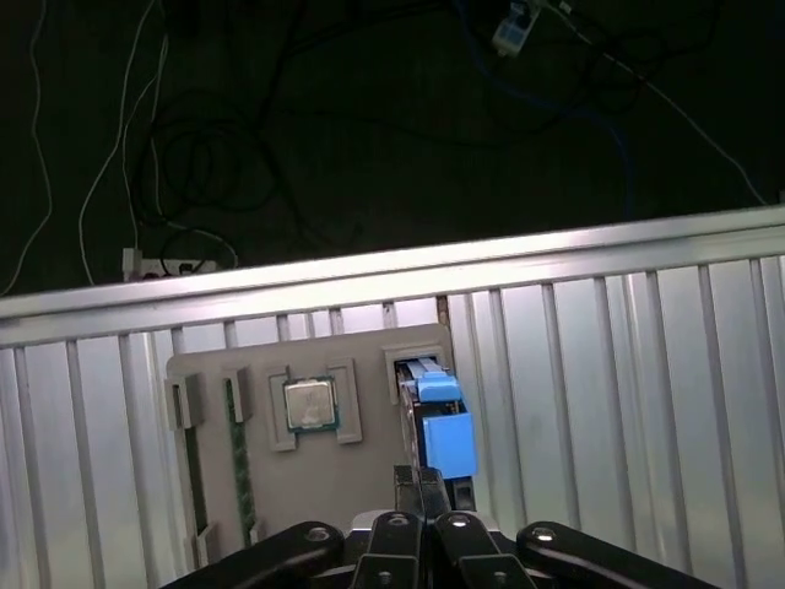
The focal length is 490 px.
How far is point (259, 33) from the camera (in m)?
1.20
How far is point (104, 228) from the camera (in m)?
1.21
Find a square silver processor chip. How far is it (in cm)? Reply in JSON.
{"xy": [309, 398], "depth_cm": 33.9}
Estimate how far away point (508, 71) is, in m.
1.20
